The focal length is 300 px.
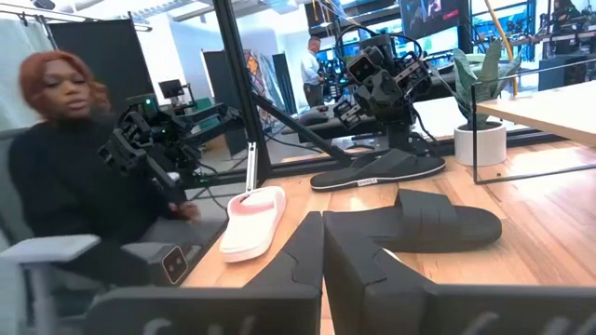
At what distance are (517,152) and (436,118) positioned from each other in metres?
0.254

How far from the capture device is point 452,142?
2.366ft

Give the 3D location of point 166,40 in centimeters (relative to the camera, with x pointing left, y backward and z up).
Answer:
(174.8, -405.4, 174.6)

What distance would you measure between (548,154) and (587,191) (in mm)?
173

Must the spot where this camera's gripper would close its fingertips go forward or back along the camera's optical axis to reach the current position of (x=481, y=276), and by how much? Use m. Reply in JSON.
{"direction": "forward", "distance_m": 0.225}

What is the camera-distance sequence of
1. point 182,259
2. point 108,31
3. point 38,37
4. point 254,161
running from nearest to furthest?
point 182,259
point 254,161
point 38,37
point 108,31

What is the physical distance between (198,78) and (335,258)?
463.7 cm

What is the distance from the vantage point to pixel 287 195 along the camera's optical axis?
0.690 meters

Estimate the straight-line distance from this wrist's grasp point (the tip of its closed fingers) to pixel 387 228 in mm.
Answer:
336

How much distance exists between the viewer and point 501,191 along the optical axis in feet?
1.653

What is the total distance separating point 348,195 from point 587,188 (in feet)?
1.221

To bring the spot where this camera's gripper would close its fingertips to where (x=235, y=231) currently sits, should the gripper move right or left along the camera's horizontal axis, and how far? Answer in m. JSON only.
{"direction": "left", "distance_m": 0.114}

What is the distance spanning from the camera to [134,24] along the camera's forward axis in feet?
7.341

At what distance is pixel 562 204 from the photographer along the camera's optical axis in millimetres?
433

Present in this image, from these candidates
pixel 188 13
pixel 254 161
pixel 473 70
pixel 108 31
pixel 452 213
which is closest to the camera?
pixel 452 213

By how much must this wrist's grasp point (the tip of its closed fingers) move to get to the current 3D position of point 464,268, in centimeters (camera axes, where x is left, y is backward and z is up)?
(-18.6, -24.3, -9.7)

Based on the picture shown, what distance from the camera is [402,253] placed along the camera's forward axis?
15.80 inches

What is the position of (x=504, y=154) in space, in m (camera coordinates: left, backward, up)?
(-0.418, -0.604, 0.031)

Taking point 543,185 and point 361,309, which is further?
point 543,185

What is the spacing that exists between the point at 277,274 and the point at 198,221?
2.061 feet

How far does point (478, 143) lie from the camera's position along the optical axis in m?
0.600

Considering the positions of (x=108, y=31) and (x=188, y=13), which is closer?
(x=108, y=31)

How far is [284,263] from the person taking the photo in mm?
68

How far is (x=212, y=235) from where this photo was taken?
570 millimetres

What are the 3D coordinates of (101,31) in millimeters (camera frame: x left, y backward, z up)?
(1362, -2097, 971)

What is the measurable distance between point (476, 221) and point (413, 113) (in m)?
0.372

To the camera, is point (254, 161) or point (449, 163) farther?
point (254, 161)
